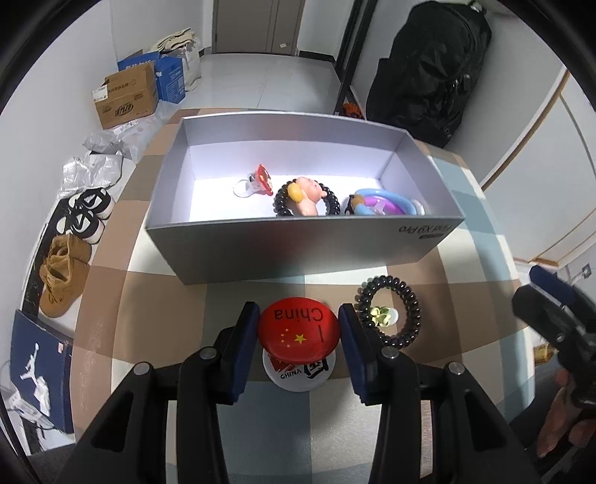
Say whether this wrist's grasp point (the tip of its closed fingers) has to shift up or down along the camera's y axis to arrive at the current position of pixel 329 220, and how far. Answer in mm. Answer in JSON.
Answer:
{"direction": "up", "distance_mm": 49}

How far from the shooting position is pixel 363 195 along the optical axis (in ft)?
0.574

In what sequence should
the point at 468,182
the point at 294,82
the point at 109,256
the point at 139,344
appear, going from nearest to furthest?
the point at 139,344 < the point at 109,256 < the point at 468,182 < the point at 294,82

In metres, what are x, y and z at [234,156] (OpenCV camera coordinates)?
(-0.049, -0.076, 0.163)

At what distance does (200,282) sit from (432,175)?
0.180 metres

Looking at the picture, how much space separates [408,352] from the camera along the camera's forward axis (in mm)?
135

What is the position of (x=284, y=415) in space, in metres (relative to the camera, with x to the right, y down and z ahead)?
(-0.007, 0.091, 0.107)

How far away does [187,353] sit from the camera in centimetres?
11.5

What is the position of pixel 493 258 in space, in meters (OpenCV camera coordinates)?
(0.226, 0.006, 0.192)

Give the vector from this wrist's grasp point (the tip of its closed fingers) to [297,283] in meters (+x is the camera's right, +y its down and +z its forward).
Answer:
(0.000, -0.016, 0.018)

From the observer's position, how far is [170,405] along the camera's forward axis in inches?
3.75

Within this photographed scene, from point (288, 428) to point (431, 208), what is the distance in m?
0.176

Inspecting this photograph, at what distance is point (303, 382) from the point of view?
117mm

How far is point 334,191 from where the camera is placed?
191 millimetres

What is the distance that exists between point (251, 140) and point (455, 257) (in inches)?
8.12

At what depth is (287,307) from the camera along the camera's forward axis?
12.1cm

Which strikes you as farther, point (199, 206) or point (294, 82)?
point (294, 82)

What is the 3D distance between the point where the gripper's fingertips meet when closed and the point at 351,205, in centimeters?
8.3

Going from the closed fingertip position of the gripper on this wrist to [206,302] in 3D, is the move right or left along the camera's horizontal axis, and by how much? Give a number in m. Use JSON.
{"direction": "left", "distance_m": 0.056}

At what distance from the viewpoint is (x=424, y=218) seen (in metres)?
0.110

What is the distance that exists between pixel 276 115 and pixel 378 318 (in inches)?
6.10

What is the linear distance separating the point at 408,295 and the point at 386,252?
39 millimetres

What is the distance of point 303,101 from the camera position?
1091mm

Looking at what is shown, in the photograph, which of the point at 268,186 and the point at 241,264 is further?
the point at 268,186

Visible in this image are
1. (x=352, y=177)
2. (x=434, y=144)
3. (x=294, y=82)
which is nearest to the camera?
(x=352, y=177)

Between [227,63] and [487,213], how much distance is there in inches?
81.94

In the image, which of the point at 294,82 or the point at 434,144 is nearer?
the point at 434,144
